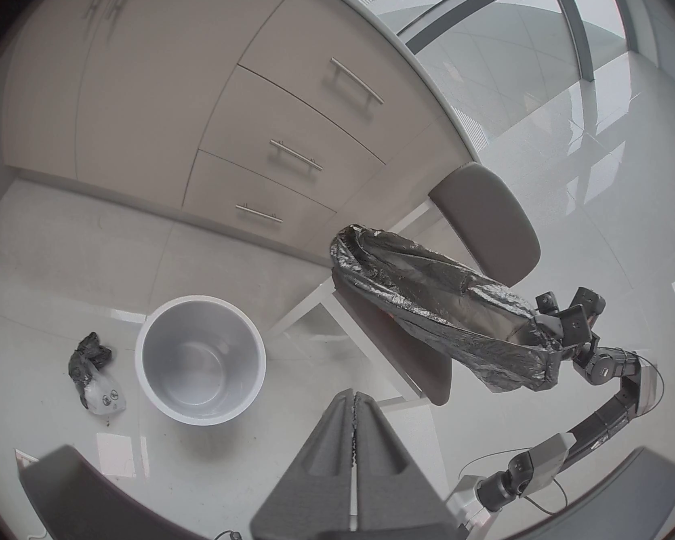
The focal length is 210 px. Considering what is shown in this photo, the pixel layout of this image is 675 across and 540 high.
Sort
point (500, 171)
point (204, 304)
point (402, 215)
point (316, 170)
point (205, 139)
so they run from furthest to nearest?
1. point (500, 171)
2. point (402, 215)
3. point (316, 170)
4. point (205, 139)
5. point (204, 304)

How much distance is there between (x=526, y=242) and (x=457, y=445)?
1077mm

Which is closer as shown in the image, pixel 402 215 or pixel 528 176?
pixel 402 215

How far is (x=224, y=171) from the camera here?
0.50 m

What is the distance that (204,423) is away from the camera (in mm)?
247

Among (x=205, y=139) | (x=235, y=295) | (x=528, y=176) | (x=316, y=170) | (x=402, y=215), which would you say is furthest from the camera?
(x=528, y=176)

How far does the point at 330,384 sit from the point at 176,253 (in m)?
0.70

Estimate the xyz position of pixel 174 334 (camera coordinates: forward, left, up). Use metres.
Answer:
(0.396, 0.377, -0.140)

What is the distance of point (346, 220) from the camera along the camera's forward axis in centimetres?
74.5

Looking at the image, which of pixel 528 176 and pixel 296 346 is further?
pixel 528 176

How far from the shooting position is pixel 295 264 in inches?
36.69

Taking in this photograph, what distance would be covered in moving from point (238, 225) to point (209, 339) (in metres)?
0.38

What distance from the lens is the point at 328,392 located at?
68.5cm

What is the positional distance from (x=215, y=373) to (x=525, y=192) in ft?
5.30

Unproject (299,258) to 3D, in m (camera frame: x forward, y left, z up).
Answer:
(0.966, 0.174, 0.055)

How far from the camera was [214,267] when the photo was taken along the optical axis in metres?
0.67

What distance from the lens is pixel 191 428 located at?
373 millimetres

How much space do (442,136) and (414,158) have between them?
0.349 ft

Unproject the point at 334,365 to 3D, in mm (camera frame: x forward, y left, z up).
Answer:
(770, 14, -374)

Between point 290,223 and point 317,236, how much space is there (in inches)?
4.80

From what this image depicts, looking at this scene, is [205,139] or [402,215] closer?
[205,139]

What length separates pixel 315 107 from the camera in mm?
413

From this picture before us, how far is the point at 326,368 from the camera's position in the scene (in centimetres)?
74.0
